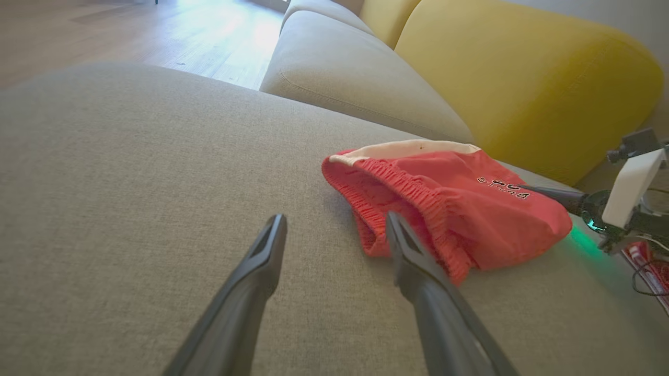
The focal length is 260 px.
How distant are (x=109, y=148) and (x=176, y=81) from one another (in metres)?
0.155

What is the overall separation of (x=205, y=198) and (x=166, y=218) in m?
0.028

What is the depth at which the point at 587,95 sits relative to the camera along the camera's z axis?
1.780ft

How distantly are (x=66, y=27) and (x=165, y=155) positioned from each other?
149.6cm

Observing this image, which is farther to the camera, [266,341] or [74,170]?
[74,170]

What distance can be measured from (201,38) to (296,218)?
66.17 inches

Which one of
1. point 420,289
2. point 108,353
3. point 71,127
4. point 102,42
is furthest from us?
point 102,42

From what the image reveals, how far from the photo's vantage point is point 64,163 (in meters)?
0.169

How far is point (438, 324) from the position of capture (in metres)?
0.061

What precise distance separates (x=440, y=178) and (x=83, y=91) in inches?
13.80

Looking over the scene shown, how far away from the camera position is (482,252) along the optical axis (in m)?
0.183

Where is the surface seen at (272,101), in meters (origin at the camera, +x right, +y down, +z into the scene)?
(-0.081, -0.105, 0.344)

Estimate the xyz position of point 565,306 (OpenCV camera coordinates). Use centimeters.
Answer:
(20.7, 11.4, 21.6)

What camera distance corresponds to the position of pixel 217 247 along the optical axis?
15.7cm

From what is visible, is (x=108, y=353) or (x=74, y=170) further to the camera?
(x=74, y=170)

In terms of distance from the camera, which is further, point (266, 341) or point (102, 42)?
point (102, 42)

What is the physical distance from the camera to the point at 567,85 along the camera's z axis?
1.780 ft

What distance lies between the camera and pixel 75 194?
154mm

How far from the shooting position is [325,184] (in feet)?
0.768

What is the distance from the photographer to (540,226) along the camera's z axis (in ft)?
0.695

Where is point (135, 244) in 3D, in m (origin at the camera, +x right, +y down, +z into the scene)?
(-0.113, 0.037, 0.144)

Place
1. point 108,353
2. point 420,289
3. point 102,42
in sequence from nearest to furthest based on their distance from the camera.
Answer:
point 420,289
point 108,353
point 102,42

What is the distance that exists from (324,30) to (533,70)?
695mm
